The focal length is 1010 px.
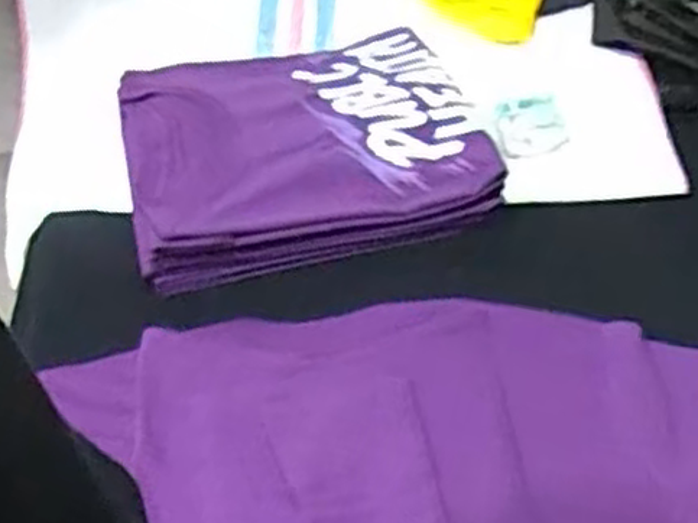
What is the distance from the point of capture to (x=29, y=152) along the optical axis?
1385 millimetres

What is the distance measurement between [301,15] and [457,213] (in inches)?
18.17

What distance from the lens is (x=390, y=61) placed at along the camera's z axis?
98.6 cm

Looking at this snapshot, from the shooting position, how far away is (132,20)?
4.245 ft

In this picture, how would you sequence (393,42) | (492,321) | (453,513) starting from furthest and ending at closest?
(393,42), (492,321), (453,513)

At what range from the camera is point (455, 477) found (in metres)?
0.714

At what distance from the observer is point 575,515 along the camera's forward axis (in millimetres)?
692

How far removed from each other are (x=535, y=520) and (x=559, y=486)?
0.034 m

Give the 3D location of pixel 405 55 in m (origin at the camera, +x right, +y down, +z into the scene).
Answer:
(0.054, -0.200, 0.990)

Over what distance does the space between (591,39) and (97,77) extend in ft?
2.129

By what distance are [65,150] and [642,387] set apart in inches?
35.86

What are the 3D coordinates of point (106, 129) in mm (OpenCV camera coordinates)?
(-332, -181, 1370)

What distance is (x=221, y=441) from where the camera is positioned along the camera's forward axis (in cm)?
74.9

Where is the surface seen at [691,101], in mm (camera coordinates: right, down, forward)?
(336, -157, 1017)

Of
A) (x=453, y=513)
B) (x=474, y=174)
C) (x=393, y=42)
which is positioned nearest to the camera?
(x=453, y=513)

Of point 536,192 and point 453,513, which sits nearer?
point 453,513

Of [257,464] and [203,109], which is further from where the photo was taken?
[203,109]

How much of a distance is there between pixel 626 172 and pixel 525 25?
0.229 metres

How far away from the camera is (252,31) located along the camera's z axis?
48.48 inches

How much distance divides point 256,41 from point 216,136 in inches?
12.84

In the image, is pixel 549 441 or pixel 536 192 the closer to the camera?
pixel 549 441

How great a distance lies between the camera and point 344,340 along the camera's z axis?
805 mm

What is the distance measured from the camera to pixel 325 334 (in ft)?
2.666
